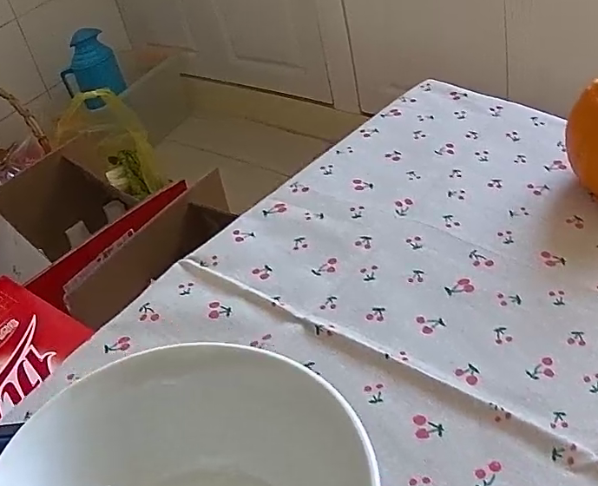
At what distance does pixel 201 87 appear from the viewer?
5.996 ft

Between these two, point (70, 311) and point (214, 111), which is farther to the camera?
point (214, 111)

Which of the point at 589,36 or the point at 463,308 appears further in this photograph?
the point at 589,36

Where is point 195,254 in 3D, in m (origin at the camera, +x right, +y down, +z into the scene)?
(-0.072, 0.008, 0.452)

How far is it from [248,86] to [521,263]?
143.7 centimetres

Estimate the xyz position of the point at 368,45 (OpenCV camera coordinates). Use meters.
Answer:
(0.155, -0.436, 1.374)

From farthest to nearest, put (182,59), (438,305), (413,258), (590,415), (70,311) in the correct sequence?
(182,59) > (70,311) > (413,258) > (438,305) > (590,415)

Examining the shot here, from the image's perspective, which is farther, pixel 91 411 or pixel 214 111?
pixel 214 111

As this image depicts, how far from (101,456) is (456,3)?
117.4 cm

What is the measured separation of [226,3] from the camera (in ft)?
5.183

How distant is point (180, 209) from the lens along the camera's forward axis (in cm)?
88.9

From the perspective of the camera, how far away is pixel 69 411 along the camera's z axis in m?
0.162

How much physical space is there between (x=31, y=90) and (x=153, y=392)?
5.903ft

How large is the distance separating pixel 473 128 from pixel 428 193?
101 millimetres

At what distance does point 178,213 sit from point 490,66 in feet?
2.269

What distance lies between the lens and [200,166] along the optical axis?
65.81 inches

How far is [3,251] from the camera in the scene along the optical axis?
0.999 metres

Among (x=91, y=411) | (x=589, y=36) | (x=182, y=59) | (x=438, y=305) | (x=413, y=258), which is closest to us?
(x=91, y=411)

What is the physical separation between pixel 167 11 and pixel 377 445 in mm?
1680

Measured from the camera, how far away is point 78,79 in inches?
65.11

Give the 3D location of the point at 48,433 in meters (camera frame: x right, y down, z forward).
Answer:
(-0.067, 0.050, 0.159)

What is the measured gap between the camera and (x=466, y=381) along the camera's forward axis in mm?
332

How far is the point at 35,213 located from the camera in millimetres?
1103
